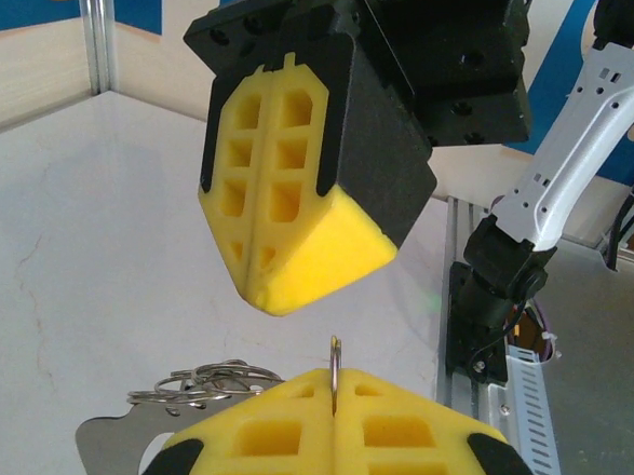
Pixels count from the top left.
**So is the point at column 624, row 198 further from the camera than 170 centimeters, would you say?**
nope

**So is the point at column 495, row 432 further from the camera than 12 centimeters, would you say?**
nope

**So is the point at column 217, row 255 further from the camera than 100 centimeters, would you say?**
nope

